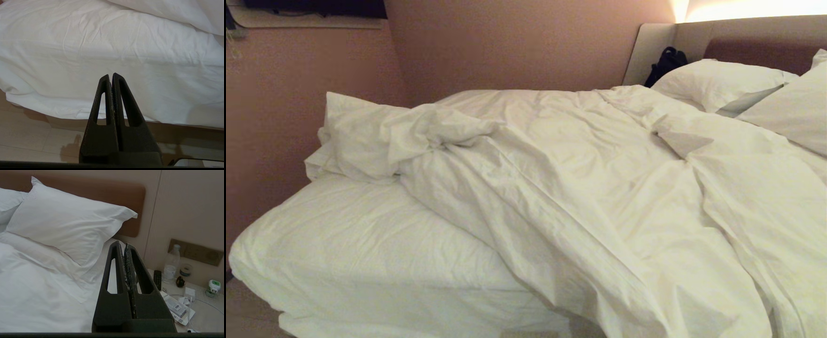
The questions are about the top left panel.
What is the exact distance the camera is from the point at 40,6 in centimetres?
48.0

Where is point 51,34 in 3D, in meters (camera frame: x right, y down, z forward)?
(-0.164, -0.134, 0.397)

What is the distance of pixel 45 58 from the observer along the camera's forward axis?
0.409 meters

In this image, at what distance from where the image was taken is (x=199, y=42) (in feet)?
1.256

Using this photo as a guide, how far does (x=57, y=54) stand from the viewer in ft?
1.308

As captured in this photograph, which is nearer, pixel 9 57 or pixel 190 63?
pixel 190 63

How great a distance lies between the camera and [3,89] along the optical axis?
0.536 metres

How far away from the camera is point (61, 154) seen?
2.294 ft

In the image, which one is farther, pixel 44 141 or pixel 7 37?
pixel 44 141

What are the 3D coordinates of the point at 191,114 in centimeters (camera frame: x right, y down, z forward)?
(23.4, 9.0, 47.4)

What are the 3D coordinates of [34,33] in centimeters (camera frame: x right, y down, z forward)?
(-21.2, -13.7, 40.0)

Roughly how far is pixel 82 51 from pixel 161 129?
62.2 centimetres

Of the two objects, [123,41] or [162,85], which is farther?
[162,85]

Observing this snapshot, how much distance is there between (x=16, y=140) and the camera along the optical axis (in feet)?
2.395

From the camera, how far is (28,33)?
15.86 inches

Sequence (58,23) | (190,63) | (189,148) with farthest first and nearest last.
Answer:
(189,148), (58,23), (190,63)

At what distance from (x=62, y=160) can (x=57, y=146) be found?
72 mm

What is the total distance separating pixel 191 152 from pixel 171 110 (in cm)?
41.9

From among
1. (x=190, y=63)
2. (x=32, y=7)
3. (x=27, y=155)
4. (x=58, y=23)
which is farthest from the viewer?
(x=27, y=155)

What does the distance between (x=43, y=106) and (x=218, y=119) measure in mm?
553

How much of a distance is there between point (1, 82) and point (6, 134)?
413 millimetres

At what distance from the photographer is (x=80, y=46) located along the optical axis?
1.263 ft

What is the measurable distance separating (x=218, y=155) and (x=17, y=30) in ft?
3.154
